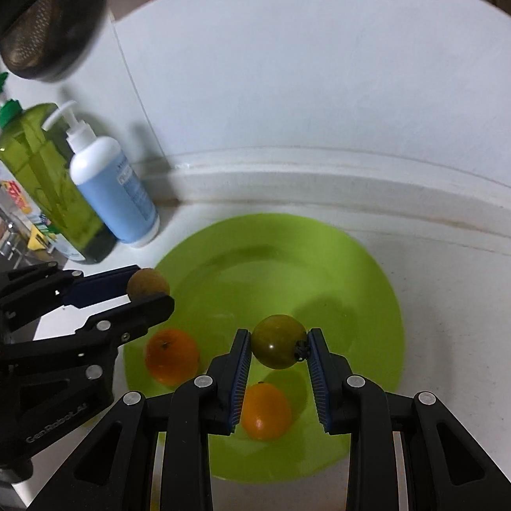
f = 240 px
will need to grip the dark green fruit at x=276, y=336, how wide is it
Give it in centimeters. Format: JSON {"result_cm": 2.2}
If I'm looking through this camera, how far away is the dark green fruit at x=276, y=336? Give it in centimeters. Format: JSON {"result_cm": 11.2}
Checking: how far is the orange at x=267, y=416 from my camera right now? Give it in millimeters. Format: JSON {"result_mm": 122}
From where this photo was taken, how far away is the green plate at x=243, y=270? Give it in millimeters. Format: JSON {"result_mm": 211}
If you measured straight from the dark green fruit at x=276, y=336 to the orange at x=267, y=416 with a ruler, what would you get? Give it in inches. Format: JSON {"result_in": 2.1}
